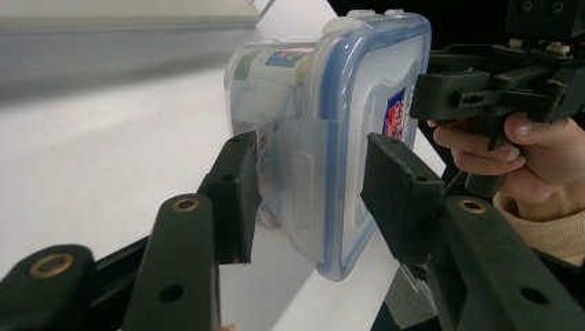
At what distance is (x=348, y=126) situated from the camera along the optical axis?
0.100 meters

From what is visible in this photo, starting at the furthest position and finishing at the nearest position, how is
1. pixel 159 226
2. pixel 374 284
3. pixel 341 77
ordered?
pixel 374 284, pixel 341 77, pixel 159 226

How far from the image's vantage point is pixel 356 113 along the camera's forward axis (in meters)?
0.106

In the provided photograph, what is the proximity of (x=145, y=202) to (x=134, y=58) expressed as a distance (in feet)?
0.352

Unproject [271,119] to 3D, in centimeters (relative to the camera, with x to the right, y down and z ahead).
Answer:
(-0.8, -1.8, 11.6)

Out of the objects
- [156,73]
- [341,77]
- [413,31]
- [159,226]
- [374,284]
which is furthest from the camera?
[374,284]

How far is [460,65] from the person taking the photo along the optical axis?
0.664 ft

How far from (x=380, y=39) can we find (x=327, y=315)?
0.193 metres

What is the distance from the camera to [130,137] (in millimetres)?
186

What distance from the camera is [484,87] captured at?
0.162 m

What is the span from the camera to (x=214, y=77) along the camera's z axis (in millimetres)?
253

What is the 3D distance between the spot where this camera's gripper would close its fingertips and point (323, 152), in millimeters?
10

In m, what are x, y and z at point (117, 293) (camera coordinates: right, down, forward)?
(-0.038, 0.027, 0.064)

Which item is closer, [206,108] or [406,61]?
[406,61]

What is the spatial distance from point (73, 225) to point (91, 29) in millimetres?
133

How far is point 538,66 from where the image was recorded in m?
0.176

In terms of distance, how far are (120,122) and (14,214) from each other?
2.88 inches

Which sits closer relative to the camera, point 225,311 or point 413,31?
point 413,31

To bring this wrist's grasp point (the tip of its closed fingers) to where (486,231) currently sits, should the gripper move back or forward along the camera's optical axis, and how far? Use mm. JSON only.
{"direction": "back", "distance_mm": 43}

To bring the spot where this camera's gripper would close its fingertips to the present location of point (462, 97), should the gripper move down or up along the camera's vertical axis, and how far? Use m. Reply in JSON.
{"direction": "up", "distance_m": 0.031}

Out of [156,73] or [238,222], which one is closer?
[238,222]

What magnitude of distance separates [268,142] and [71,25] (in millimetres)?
165

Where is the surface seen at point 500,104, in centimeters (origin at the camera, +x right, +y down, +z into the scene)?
(11.0, -3.3, 15.7)

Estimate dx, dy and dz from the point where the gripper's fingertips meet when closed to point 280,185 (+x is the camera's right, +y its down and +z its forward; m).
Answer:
(-0.010, 0.013, 0.018)

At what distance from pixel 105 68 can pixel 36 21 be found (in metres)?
0.039

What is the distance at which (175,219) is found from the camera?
0.069 metres

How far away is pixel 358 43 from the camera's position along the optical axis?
9.6cm
